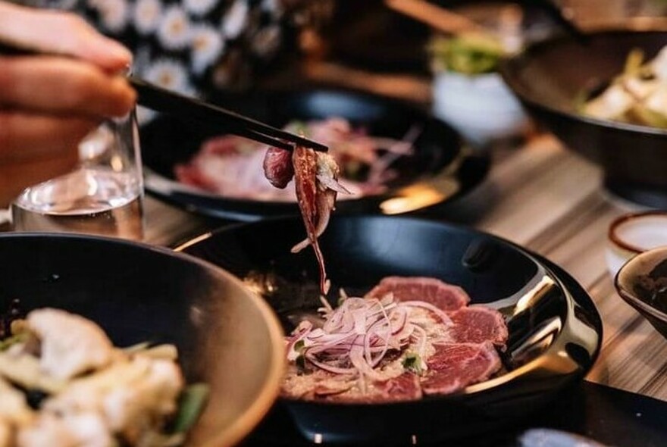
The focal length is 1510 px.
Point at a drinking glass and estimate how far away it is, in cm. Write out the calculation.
Location: (92, 189)
Edges: (14, 229), (139, 152)
Size in pixels = √((139 - 14)² + (229 - 152)²) = 147 px
Actual size ≈ 8.5 cm
Distance = focal length · actual size / size in pixels = 1510 · 8.5 / 147 = 87.3 cm
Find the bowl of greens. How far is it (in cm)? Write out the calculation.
Location: (474, 88)
Edges: (450, 37), (496, 138)
Size in pixels = √((496 - 450)² + (138 - 37)²) = 111 px
Actual size ≈ 8.5 cm
Distance = focal length · actual size / size in pixels = 1510 · 8.5 / 111 = 115.6 cm
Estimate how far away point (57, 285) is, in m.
0.76
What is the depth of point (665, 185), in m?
0.98
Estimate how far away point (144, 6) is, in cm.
117.0
